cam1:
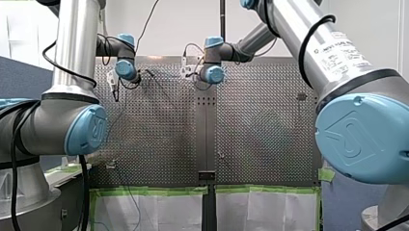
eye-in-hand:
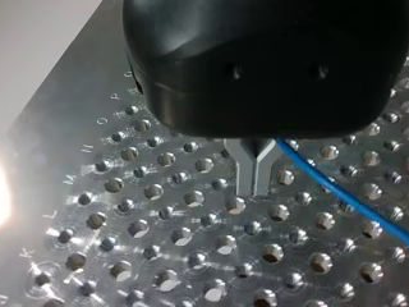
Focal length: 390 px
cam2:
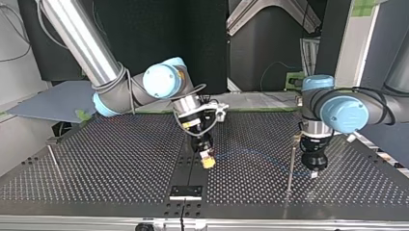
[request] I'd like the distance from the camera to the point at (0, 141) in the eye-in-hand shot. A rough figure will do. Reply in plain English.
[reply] That's 213 millimeters.
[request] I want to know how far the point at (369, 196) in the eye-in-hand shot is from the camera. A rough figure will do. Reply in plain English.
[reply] Roughly 176 millimeters.
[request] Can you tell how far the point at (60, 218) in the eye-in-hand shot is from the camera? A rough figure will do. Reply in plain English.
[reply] The point at (60, 218) in the eye-in-hand shot sits about 181 millimeters away.
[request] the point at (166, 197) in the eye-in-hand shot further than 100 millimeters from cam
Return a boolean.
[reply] True
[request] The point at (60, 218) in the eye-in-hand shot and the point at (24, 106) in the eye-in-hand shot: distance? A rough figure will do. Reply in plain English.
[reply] Straight line: 83 millimeters.
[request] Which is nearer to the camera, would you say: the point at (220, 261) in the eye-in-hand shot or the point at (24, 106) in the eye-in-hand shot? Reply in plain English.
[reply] The nearer one is the point at (220, 261) in the eye-in-hand shot.
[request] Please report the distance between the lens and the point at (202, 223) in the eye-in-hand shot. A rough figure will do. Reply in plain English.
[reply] The point at (202, 223) in the eye-in-hand shot sits about 174 millimeters away.
